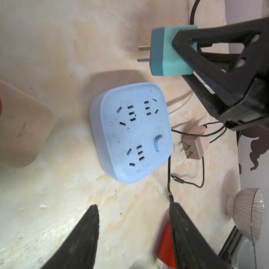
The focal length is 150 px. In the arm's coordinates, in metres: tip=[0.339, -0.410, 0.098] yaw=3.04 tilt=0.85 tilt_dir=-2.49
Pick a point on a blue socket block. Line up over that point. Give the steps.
Blue socket block: at (133, 130)
Going straight down, the gripper lands at: (82, 186)
Gap right in the picture: about 0.041 m
Gap up in the picture: about 0.054 m
Picture right, in the arm's axes = (cos(yaw), sin(yaw)) = (cos(3.04), sin(3.04)) = (-0.995, 0.101)
Picture up, in the arm's axes = (-sin(yaw), cos(yaw)) = (-0.101, -0.995)
Move = gap right * picture right + gap up * picture up = 0.041 * (-0.995, 0.101) + 0.054 * (-0.101, -0.995) = (-0.046, -0.050) m
Target = tip + move = (0.339, -0.410) + (-0.046, -0.050) = (0.293, -0.460) m
Distance to move = sqrt((-0.046)^2 + (-0.050)^2) = 0.068 m
Lined up already (within 0.02 m)? 0.068 >= 0.02, so no
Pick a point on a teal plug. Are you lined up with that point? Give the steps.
Teal plug: at (162, 55)
Going straight down, the gripper lands at: (82, 186)
Gap right in the picture: about 0.054 m
Gap up in the picture: about 0.123 m
Picture right, in the arm's axes = (cos(yaw), sin(yaw)) = (cos(3.04), sin(3.04)) = (-0.995, 0.101)
Picture up, in the arm's axes = (-sin(yaw), cos(yaw)) = (-0.101, -0.995)
Move = gap right * picture right + gap up * picture up = 0.054 * (-0.995, 0.101) + 0.123 * (-0.101, -0.995) = (-0.066, -0.117) m
Target = tip + move = (0.339, -0.410) + (-0.066, -0.117) = (0.273, -0.527) m
Distance to move = sqrt((-0.066)^2 + (-0.117)^2) = 0.134 m
Lined up (within 0.02 m)? 0.134 >= 0.02, so no
